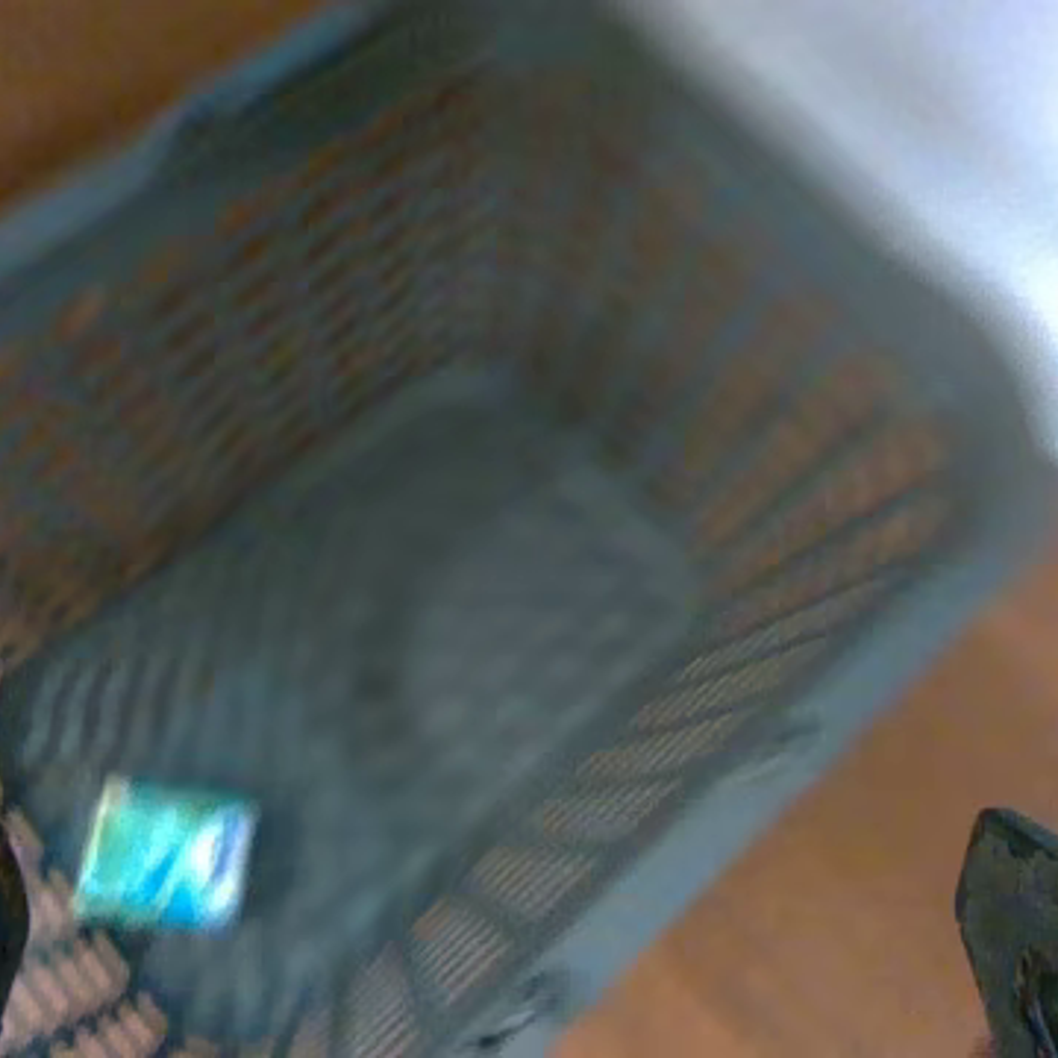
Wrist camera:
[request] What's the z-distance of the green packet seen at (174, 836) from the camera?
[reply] Somewhere near 0.453m.
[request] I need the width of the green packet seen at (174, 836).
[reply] Around 0.076m, I'd say.
